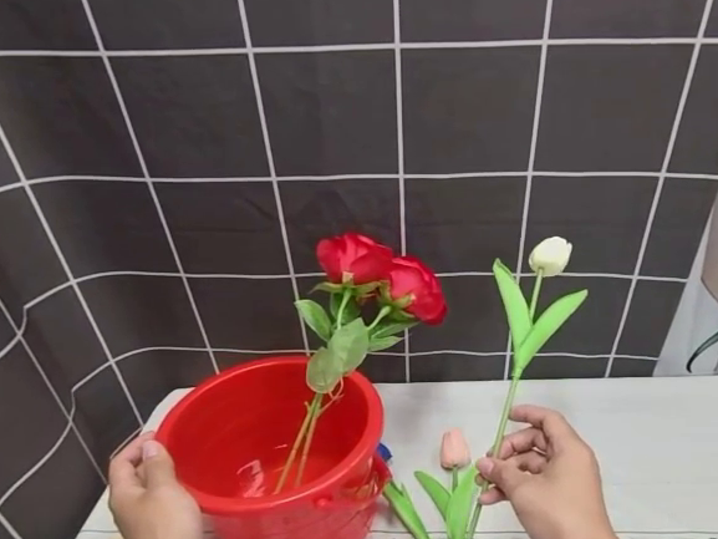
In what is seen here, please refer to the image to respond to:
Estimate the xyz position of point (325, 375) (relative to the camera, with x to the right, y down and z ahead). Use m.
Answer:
(-0.030, 0.107, 0.526)

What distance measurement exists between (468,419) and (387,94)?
407 mm

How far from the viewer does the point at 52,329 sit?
64.2cm

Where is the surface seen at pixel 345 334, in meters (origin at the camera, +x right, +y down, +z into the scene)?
(-0.012, 0.067, 0.535)

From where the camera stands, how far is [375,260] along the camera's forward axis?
1.821 ft

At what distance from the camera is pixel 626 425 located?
0.622m

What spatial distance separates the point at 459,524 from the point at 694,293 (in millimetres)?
377

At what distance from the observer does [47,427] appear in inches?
23.38

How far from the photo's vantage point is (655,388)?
663mm

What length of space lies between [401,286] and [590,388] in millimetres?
297

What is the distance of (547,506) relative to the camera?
354mm

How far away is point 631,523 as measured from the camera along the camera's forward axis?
1.700 ft

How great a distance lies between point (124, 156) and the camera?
59.2 centimetres

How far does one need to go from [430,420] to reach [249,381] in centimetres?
24.3

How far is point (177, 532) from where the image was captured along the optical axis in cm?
39.5

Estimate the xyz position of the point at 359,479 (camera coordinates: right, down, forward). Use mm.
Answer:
(0, 202, 489)
